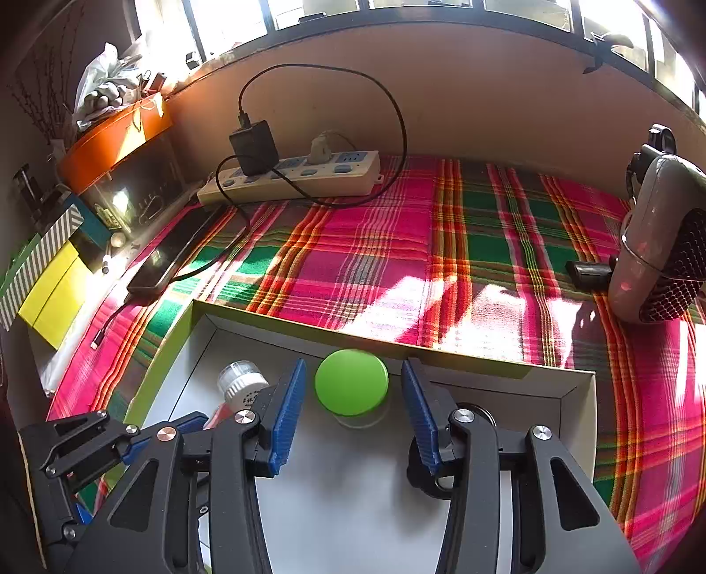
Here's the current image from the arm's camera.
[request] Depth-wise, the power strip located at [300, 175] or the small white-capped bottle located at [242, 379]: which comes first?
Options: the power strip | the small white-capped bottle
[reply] the small white-capped bottle
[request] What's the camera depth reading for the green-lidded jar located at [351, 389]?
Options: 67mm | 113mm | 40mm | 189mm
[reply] 113mm
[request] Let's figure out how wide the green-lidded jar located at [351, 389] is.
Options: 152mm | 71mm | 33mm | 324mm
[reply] 33mm
